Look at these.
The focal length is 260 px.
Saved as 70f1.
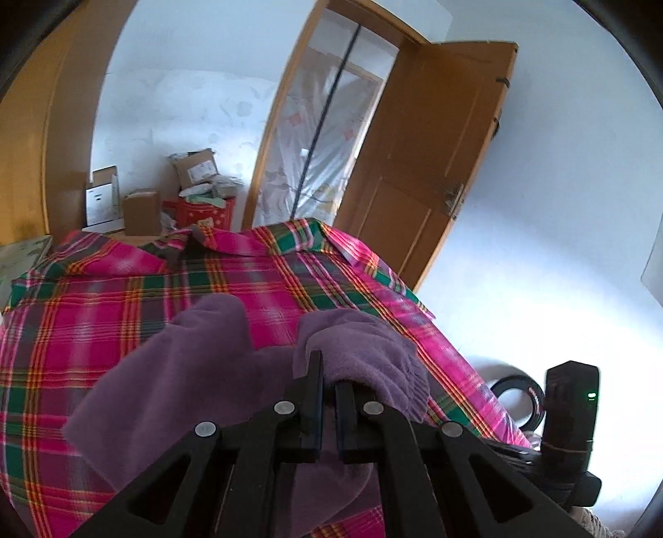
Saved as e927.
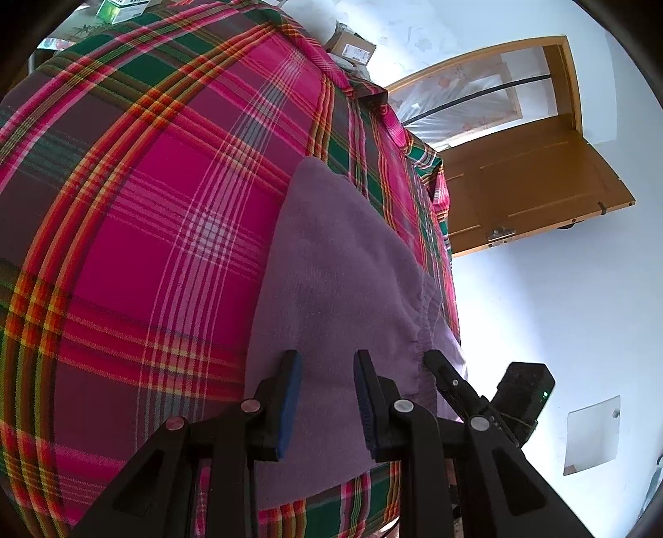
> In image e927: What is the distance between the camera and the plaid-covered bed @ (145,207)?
It's about 0.1 metres away.
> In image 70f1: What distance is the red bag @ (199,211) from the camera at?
It's about 1.0 metres away.
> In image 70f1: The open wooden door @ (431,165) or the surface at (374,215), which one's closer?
The open wooden door @ (431,165) is closer.
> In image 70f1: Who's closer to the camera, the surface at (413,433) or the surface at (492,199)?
The surface at (413,433) is nearer the lens.
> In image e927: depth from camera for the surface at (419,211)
0.5 metres.
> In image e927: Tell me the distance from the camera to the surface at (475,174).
It's roughly 1.5 metres from the lens.
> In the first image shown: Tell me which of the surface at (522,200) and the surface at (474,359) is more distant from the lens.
The surface at (474,359), I'd say.
